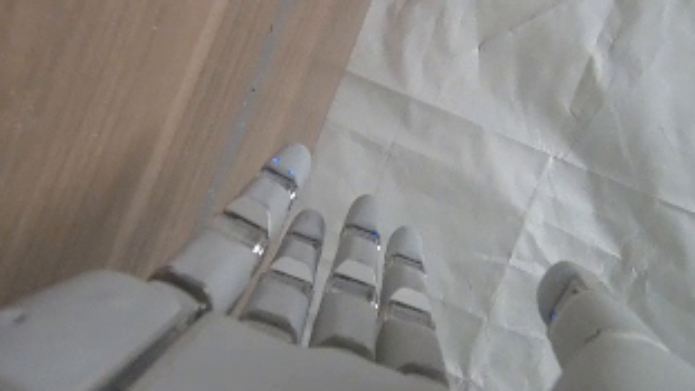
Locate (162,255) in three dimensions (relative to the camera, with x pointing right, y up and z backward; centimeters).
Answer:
(-9.3, -2.9, -25.6)

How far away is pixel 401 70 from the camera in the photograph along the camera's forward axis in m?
0.551

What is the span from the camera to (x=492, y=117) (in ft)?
1.747

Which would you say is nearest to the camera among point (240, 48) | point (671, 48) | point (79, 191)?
point (79, 191)

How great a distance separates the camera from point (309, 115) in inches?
18.33

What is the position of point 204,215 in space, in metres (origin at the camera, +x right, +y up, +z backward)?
(-0.082, -0.012, -0.296)

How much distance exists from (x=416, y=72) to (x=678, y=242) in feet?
1.041

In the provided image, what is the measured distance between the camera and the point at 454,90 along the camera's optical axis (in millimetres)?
541

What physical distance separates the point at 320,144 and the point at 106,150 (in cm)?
38.7

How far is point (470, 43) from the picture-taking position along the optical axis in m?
0.541

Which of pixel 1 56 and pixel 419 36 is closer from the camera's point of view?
pixel 1 56

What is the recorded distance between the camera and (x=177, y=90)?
0.213 m

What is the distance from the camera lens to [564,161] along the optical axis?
0.518 metres

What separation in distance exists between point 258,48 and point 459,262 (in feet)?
1.099

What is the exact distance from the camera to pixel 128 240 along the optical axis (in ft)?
0.712

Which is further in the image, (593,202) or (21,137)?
(593,202)

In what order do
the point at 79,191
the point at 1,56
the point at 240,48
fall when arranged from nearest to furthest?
the point at 1,56
the point at 79,191
the point at 240,48

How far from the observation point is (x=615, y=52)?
0.500m

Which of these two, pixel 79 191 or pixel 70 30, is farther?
pixel 79 191

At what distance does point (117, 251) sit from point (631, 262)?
494 millimetres

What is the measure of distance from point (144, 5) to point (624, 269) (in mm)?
510

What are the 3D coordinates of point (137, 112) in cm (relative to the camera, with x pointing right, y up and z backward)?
(-7.6, 2.7, -18.9)

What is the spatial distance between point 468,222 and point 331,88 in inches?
7.72
